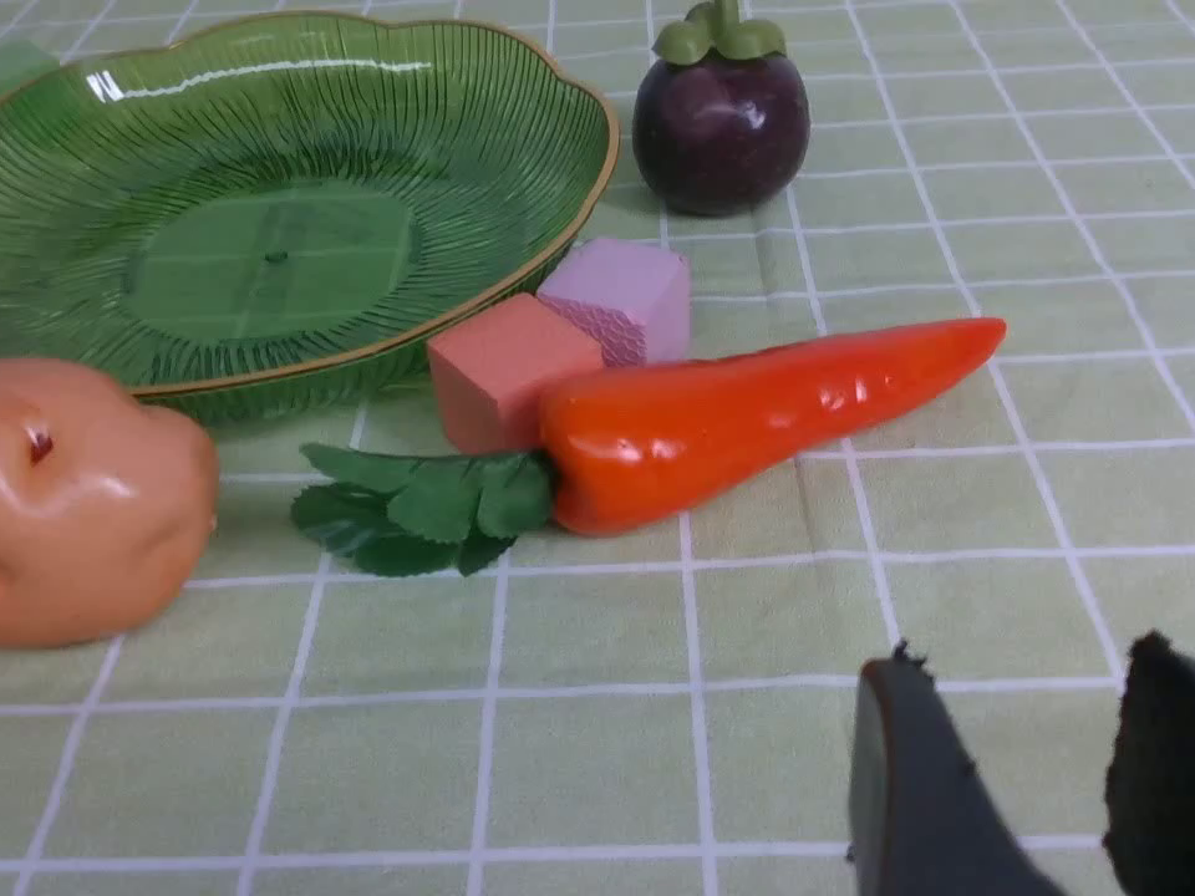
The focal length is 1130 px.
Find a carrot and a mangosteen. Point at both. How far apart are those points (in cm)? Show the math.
Carrot: pixel (660, 431), depth ≈ 28.1 cm
Mangosteen: pixel (721, 128), depth ≈ 38.2 cm
Difference in the image plane ≈ 10.9 cm
Depth difference = 38.2 − 28.1 = 10.1 cm
Distance = √(difference in the image plane² + depth difference²) = √(10.9² + 10.1²) = 14.9 cm
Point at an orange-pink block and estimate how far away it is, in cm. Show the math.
Position in the image: (515, 350)
Opposite edges: (446, 438), (551, 310)
Apparent span = √((551 − 446)² + (438 − 310)²) = 166 px
True span ≈ 4.8 cm
Distance from the camera = focal length × true span / apparent span = 1130 × 4.8 / 166 = 32.7 cm
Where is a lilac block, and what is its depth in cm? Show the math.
Position in the image: (615, 288)
Opposite edges: (542, 302), (688, 302)
Apparent span = 688 − 542 = 146 px
True span ≈ 4.5 cm
Distance from the camera = focal length × true span / apparent span = 1130 × 4.5 / 146 = 34.8 cm
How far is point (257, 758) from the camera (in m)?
0.26
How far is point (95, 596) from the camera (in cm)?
26.1
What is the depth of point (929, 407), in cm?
32.8
